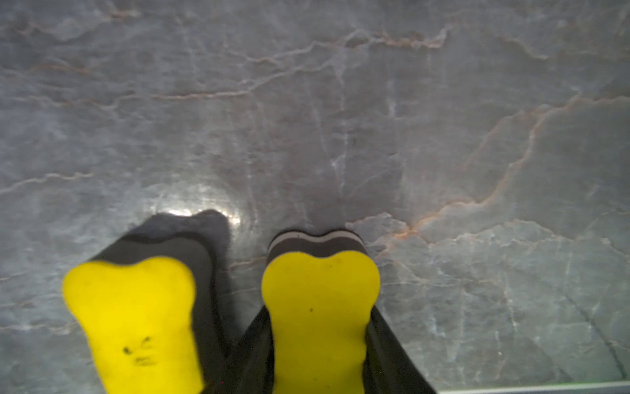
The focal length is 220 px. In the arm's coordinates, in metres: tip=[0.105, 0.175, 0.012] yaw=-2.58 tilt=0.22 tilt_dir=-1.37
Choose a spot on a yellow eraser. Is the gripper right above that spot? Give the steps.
Yellow eraser: pixel (320, 283)
Spot straight below the gripper: (317, 318)
Offset right in the image ~ 0.000 m
Offset up in the image ~ 0.027 m
Image right, in the arm's axes = (cos(yaw), sin(yaw)) = (cos(-2.58), sin(-2.58)) = (-0.846, -0.533)
Image up, in the arm's axes = (-sin(yaw), cos(yaw)) = (0.533, -0.846)
Move = offset right * image right + offset up * image up = 0.000 * (-0.846, -0.533) + 0.027 * (0.533, -0.846) = (0.014, -0.023) m
Target = tip + move = (0.105, 0.175) + (0.014, -0.023) = (0.119, 0.152) m
Length of the move = sqrt(0.014**2 + (-0.023)**2) = 0.027 m
Lined up (within 0.02 m)? 0.027 >= 0.02, so no
